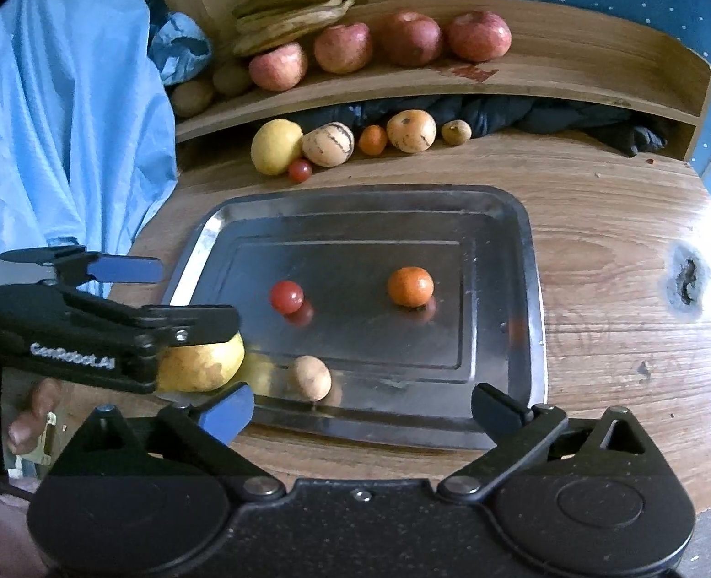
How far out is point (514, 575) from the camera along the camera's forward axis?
1.22 inches

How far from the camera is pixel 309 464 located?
193 millimetres

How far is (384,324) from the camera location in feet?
0.767

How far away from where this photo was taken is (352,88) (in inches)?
11.92

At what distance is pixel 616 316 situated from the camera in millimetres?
191

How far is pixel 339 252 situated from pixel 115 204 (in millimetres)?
274

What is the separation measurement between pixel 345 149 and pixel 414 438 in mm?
263

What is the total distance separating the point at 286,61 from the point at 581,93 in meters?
0.300

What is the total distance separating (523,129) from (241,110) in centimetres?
31.3

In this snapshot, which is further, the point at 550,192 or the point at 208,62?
the point at 208,62

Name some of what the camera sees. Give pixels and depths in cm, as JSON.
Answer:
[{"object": "small tan fruit", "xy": [313, 377], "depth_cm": 20.1}, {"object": "red tomato", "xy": [286, 297], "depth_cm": 24.3}, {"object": "big yellow fruit", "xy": [203, 364], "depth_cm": 20.2}, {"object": "steel tray", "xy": [532, 264], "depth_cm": 21.6}]

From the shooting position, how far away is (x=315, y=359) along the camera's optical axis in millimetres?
211

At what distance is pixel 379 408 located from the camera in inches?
8.00

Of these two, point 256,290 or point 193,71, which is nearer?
point 256,290

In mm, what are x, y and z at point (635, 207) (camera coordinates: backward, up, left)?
(-231, 80, -258)

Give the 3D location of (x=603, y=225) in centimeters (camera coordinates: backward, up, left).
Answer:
(-23.0, 5.7, -20.9)

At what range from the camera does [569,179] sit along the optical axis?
264 mm

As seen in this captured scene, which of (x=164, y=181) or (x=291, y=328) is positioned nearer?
(x=291, y=328)
